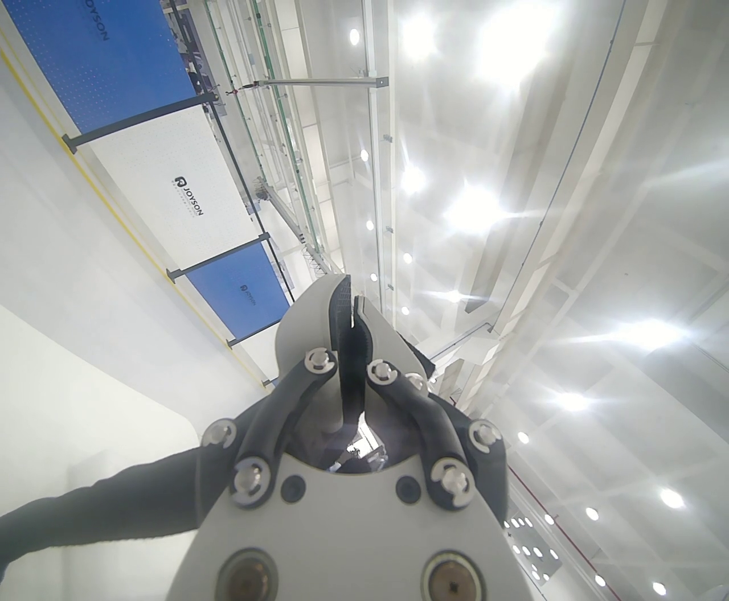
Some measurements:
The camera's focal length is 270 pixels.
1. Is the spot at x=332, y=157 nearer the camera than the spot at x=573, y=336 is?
nope
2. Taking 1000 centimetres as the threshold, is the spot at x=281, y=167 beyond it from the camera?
nope
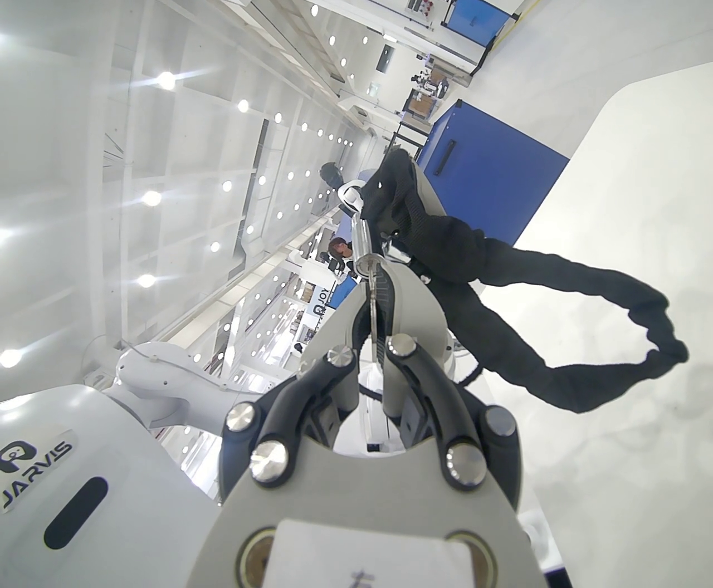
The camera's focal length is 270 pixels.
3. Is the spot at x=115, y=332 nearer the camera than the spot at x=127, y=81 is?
nope
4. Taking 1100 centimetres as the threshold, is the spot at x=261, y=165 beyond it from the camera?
nope
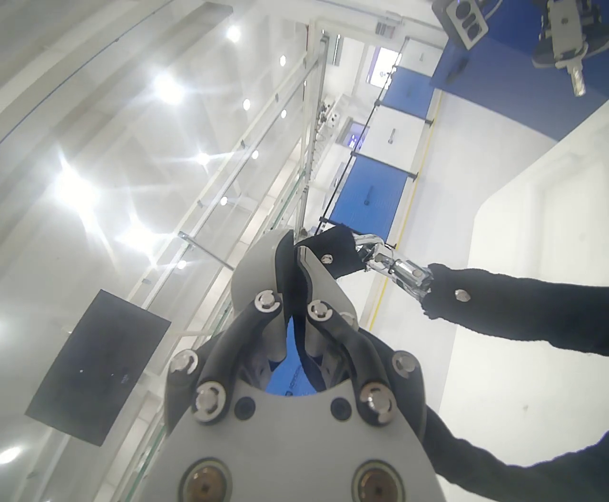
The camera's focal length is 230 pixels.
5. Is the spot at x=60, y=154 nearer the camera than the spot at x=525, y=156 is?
nope
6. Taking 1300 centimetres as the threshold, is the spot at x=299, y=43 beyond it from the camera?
nope
